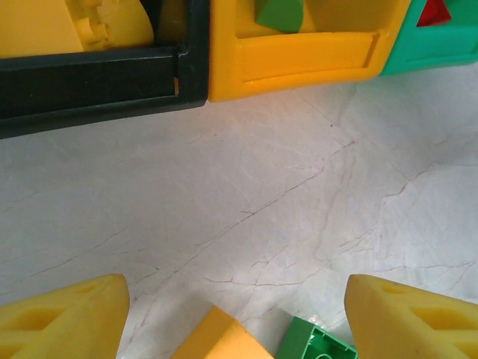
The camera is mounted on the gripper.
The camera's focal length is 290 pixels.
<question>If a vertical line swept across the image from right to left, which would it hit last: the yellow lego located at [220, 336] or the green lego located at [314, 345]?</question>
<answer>the yellow lego</answer>
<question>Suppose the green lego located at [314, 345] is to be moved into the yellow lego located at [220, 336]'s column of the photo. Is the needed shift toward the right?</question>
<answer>no</answer>
